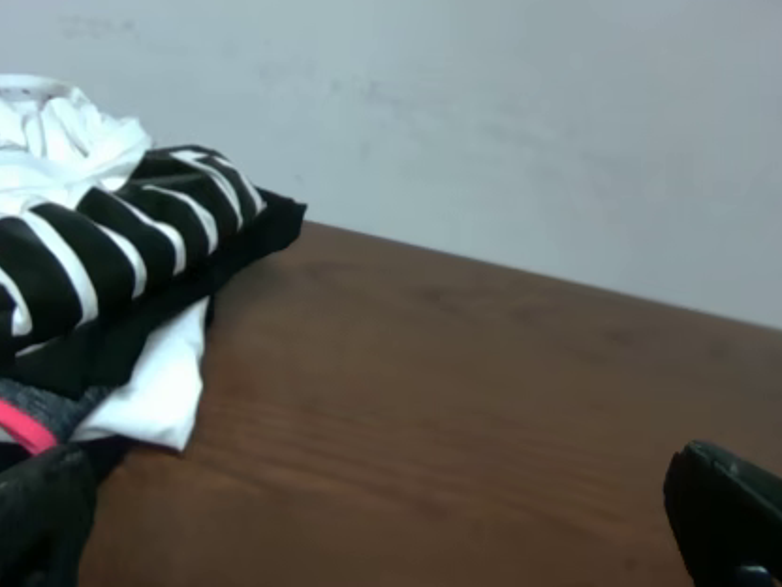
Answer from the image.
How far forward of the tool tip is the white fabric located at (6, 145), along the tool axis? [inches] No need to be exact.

10in

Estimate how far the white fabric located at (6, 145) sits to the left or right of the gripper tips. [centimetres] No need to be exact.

left: 20cm

